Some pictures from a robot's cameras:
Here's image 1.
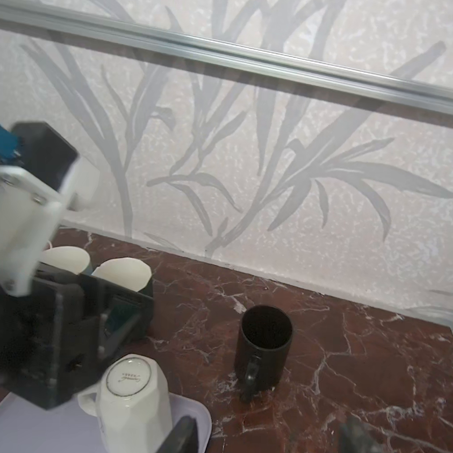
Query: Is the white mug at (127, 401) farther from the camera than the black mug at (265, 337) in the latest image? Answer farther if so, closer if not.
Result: Closer.
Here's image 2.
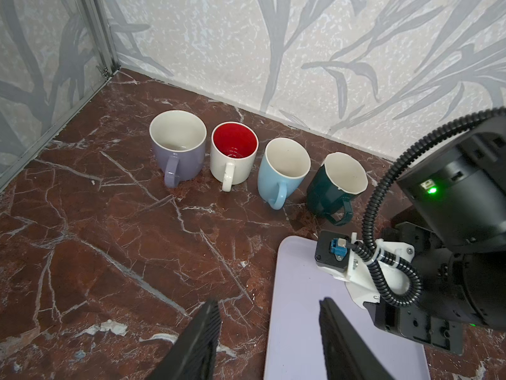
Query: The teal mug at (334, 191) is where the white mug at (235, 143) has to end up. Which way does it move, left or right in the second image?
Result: Right.
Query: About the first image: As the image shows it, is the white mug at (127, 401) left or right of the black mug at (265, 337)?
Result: Left.
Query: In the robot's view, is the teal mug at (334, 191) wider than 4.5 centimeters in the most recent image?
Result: Yes.
